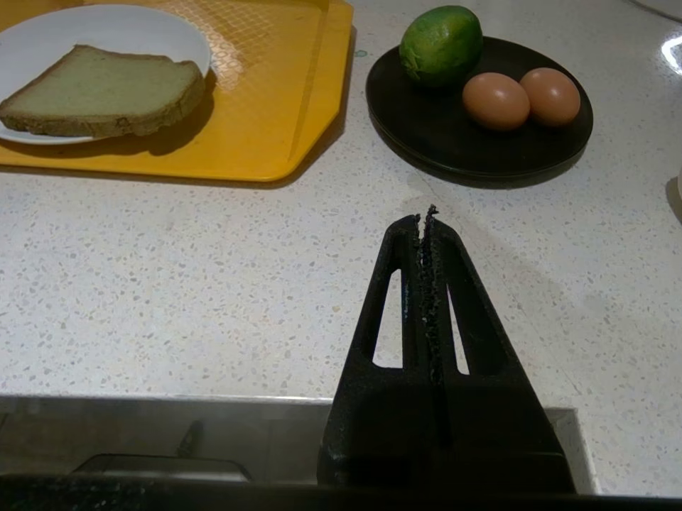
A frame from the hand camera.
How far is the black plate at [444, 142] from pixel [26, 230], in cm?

About 31.8 centimeters.

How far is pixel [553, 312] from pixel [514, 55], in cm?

About 28.2 centimeters.

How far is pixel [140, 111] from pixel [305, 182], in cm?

About 13.3 centimeters.

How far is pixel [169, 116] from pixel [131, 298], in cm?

About 14.4 centimeters.

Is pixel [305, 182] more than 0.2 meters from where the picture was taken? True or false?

True.

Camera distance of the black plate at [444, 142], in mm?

About 370 millimeters.

